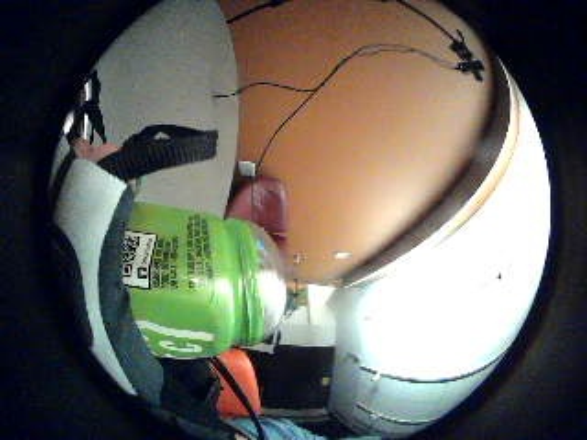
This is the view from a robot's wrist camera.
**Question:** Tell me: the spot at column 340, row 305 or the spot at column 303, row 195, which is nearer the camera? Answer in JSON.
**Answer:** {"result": "spot at column 303, row 195"}

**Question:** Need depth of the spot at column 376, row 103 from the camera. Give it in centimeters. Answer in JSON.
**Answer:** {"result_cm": 44.5}

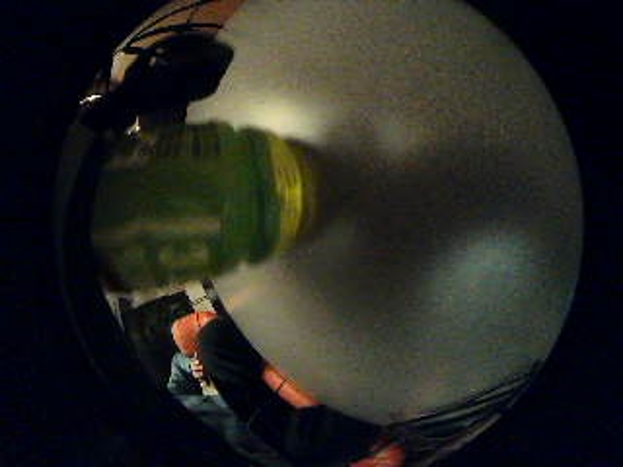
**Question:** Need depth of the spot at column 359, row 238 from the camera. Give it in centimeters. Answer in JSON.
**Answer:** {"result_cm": 5.4}

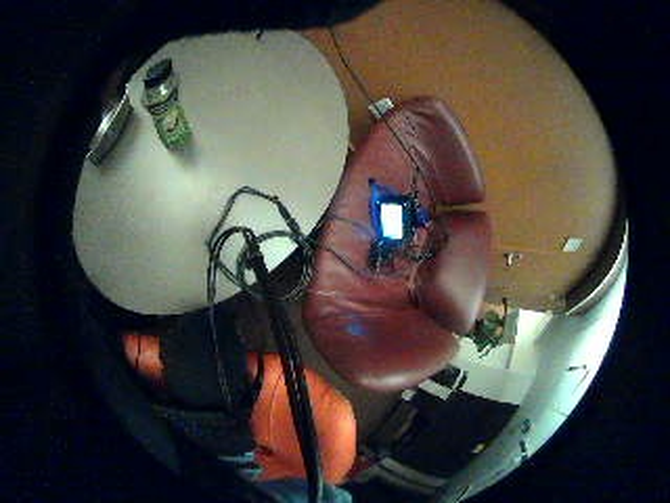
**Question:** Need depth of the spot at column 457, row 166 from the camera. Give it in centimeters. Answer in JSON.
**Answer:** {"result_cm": 49.0}

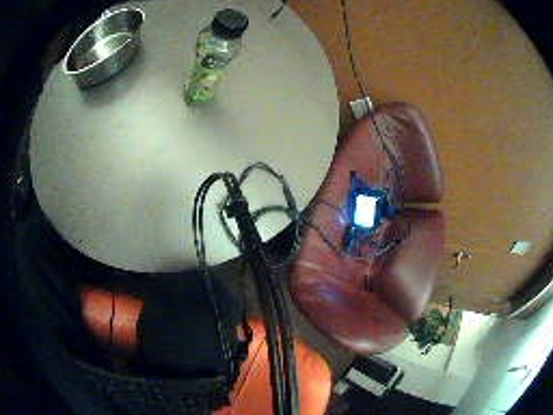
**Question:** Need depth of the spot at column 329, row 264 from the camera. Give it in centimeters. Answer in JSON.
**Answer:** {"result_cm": 43.3}

